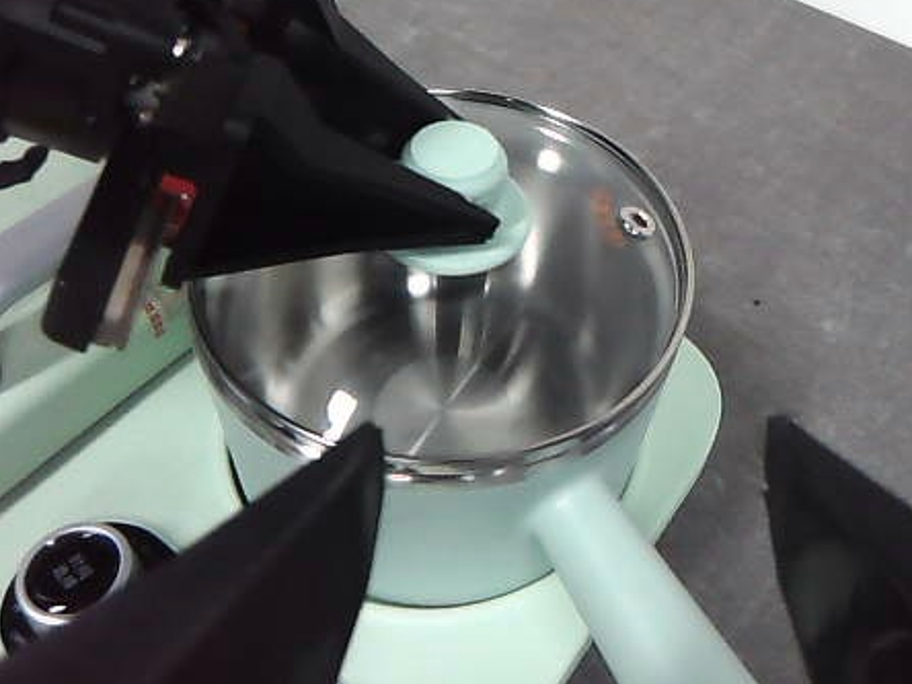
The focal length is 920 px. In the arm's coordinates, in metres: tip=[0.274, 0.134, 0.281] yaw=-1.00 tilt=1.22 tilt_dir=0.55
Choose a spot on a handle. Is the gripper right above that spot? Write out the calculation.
Handle: at (672, 664)
Spot straight below the gripper: below the image
Gap right in the image ≈ 0.035 m
Gap up in the image ≈ 0.033 m
Image right, in the arm's axes = (cos(yaw), sin(yaw)) = (cos(-1.00), sin(-1.00)) = (0.540, -0.841)
Image up, in the arm's axes = (-sin(yaw), cos(yaw)) = (0.841, 0.540)
Move = gap right × image right + gap up × image up = 0.035 × (0.540, -0.841) + 0.033 × (0.841, 0.540) = (0.047, -0.012) m
Target = tip + move = (0.274, 0.134) + (0.047, -0.012) = (0.321, 0.122) m
Distance to move = √(0.047² + (-0.012)²) = 0.049 m
Lined up (within 0.02 m)? 0.049 ≥ 0.02, so no
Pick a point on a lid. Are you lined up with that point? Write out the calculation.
Lid: at (467, 405)
Spot straight below the gripper: below the image
Gap right in the image ≈ -0.026 m
Gap up in the image ≈ 0.130 m
Image right, in the arm's axes = (cos(yaw), sin(yaw)) = (cos(-1.00), sin(-1.00)) = (0.540, -0.841)
Image up, in the arm's axes = (-sin(yaw), cos(yaw)) = (0.841, 0.540)
Move = gap right × image right + gap up × image up = -0.026 × (0.540, -0.841) + 0.130 × (0.841, 0.540) = (0.095, 0.092) m
Target = tip + move = (0.274, 0.134) + (0.095, 0.092) = (0.369, 0.226) m
Distance to move = √(0.095² + 0.092²) = 0.132 m
Lined up (within 0.02 m)? 0.132 ≥ 0.02, so no
